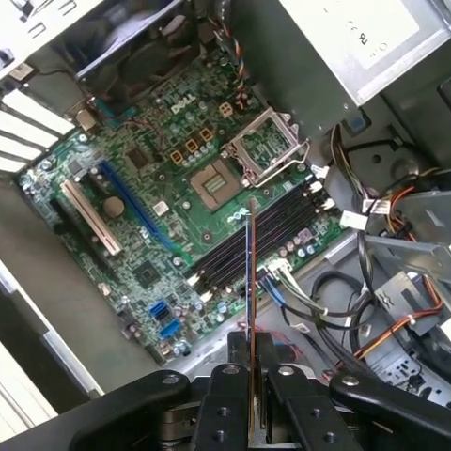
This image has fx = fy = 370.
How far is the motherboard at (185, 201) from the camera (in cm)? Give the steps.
Physical size ~ 24.9 cm
Edges: (88, 276), (290, 122)
Size in the image = sqrt((290 - 88)**2 + (276 - 122)**2) = 254 px
Distance = focal length * physical size / size in the image = 370 * 24.9 / 254 = 36.3 cm
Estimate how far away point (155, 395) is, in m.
0.100
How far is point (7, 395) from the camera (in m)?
0.395
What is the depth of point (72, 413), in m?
0.091
